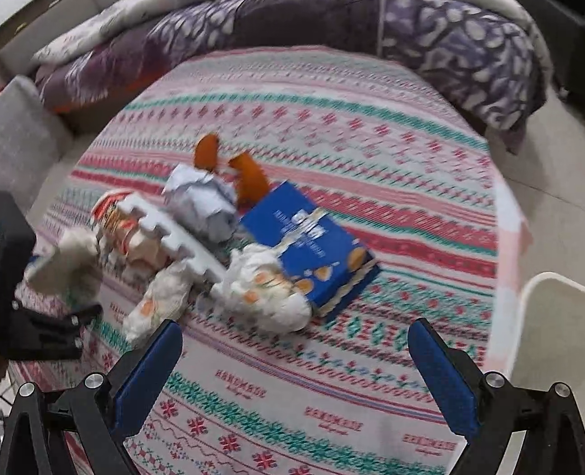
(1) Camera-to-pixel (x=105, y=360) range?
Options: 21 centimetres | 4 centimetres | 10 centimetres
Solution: 21 centimetres
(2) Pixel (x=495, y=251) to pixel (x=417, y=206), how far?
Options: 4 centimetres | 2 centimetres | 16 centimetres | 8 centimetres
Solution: 8 centimetres
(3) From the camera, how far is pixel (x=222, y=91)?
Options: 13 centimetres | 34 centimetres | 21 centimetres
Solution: 34 centimetres
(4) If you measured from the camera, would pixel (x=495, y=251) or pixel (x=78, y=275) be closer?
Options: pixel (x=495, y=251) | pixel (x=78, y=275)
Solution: pixel (x=495, y=251)
